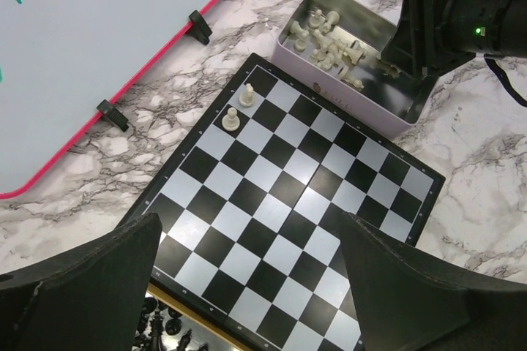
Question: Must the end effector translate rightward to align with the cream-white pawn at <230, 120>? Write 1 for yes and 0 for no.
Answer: 0

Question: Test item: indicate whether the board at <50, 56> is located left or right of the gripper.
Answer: Left!

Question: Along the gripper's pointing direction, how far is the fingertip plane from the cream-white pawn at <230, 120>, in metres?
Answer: Roughly 0.190m ahead of the tips.

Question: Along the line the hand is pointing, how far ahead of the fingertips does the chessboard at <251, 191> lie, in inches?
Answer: Approximately 5.1in.

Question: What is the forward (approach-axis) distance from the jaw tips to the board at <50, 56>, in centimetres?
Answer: Something like 19.2cm.

